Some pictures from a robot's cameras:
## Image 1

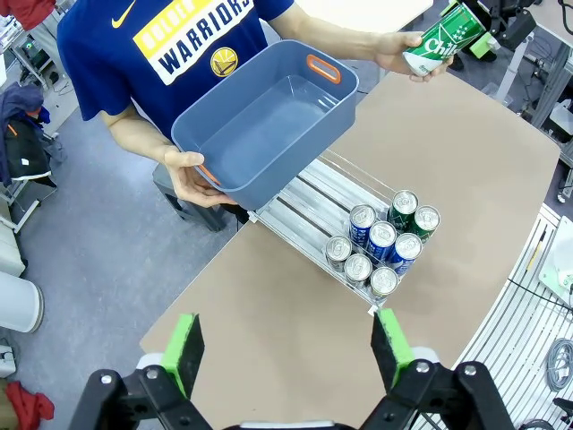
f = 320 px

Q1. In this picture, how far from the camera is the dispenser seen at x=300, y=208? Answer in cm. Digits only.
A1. 78.4

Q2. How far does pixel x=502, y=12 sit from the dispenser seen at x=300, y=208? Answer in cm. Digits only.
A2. 60.5

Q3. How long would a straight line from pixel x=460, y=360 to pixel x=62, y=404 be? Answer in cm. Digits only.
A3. 225.3

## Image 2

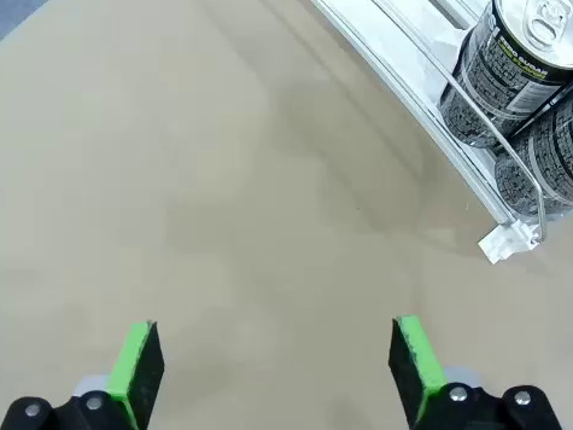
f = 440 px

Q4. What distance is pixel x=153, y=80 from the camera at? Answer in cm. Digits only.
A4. 28.9

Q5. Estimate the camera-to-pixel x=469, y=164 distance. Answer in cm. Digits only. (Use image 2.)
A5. 25.1

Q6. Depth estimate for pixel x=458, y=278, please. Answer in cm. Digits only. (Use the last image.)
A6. 25.3

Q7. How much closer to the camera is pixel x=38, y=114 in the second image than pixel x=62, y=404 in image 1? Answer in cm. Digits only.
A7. 118.4

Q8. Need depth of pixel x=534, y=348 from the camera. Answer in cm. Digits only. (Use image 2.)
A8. 24.2

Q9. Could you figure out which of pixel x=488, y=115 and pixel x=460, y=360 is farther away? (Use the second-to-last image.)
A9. pixel x=488, y=115

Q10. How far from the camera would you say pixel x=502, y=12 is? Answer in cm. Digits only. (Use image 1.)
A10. 28.9

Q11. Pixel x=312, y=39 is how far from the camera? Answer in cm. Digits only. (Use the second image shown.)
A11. 28.1

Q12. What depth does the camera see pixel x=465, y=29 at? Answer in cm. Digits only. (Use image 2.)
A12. 26.8

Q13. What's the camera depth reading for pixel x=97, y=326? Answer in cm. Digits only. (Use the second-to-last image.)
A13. 167.4

